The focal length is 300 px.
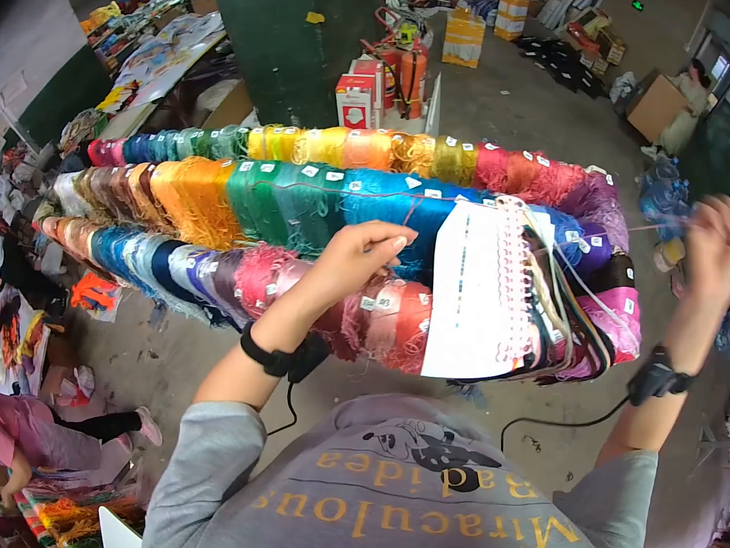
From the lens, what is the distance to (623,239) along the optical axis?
1.508 ft

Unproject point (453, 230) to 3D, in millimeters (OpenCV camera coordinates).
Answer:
(147, -72, 481)

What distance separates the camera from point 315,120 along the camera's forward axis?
1.203 m

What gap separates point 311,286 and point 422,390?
1252 millimetres

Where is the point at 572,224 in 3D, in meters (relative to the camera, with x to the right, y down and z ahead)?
(0.400, -0.100, 0.471)

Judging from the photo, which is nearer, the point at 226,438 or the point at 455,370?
the point at 226,438

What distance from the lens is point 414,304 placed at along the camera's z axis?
1.546 feet

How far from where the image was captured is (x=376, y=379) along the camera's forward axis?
4.645 ft

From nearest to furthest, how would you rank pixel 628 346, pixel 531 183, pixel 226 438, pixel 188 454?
pixel 188 454, pixel 226 438, pixel 628 346, pixel 531 183

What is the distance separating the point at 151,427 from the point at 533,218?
76.45 inches

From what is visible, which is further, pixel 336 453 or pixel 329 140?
pixel 329 140

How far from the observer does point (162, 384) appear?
130.9cm

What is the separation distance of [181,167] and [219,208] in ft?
0.465

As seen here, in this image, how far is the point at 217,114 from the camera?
157.6 centimetres

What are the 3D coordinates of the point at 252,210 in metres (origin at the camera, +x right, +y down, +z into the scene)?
(-0.237, -0.135, 0.590)

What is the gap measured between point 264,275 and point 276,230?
16.4 centimetres

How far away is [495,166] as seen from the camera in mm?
615

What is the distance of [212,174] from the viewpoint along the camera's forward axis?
545 millimetres

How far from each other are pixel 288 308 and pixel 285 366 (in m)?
0.084

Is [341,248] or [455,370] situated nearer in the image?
[341,248]

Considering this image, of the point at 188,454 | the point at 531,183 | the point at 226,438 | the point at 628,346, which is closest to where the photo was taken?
the point at 188,454

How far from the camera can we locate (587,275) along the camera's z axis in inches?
20.56

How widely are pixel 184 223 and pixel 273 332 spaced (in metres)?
0.559
